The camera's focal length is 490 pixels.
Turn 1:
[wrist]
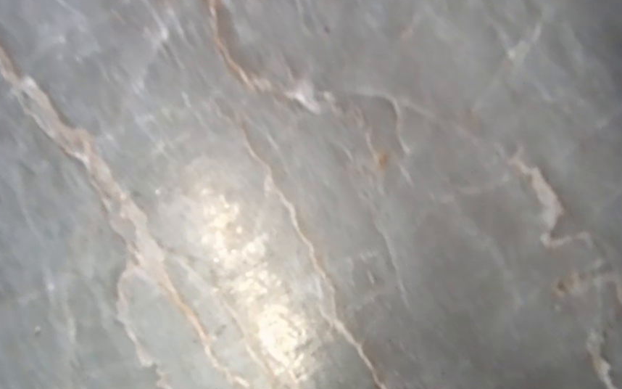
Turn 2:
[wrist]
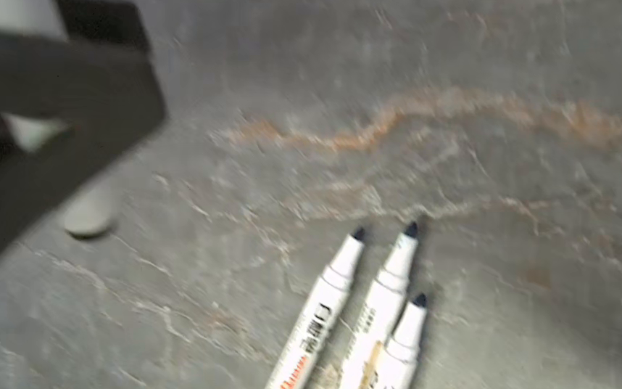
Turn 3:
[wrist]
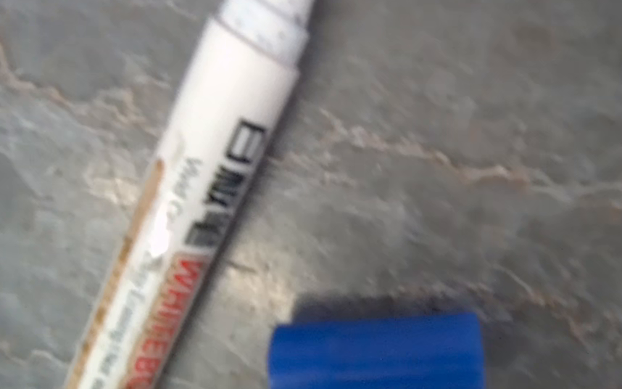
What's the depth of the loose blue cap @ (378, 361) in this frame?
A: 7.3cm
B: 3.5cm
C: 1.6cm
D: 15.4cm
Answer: A: 7.3cm
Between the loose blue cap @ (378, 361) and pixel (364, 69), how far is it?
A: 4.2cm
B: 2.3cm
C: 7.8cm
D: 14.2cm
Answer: A: 4.2cm
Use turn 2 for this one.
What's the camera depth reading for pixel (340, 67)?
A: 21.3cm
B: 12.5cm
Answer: A: 21.3cm
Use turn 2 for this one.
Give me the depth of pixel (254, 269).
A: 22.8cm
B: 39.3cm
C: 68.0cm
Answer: A: 22.8cm
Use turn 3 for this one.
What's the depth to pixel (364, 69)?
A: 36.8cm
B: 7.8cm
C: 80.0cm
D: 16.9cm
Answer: B: 7.8cm
